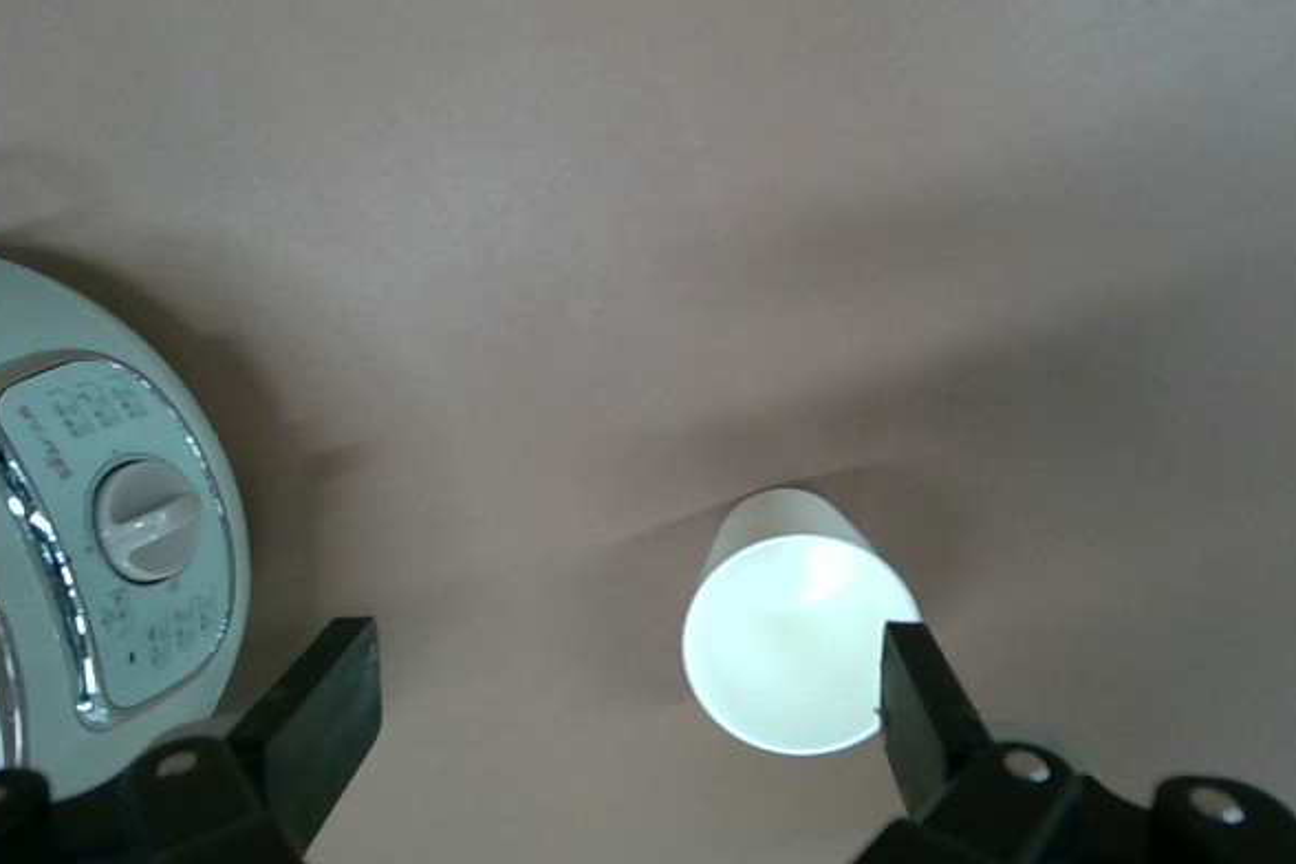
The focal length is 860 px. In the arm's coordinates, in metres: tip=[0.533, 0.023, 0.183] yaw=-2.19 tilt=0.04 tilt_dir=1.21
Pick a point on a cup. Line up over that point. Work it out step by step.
Cup: at (796, 598)
Going straight down, the gripper lands at: (679, 449)
Offset right in the image: about 0.048 m
Offset up in the image: about -0.062 m
Image right, in the arm's axes = (cos(yaw), sin(yaw)) = (cos(-2.19), sin(-2.19)) = (-0.580, -0.814)
Image up, in the arm's axes = (-sin(yaw), cos(yaw)) = (0.814, -0.580)
Move = offset right * image right + offset up * image up = 0.048 * (-0.580, -0.814) + (-0.062) * (0.814, -0.580) = (-0.078, -0.003) m
Goal = tip + move = (0.533, 0.023) + (-0.078, -0.003) = (0.455, 0.020) m
Length of the move = sqrt((-0.078)^2 + (-0.003)^2) = 0.078 m
Lined up already (within 0.02 m)? 0.078 >= 0.02, so no
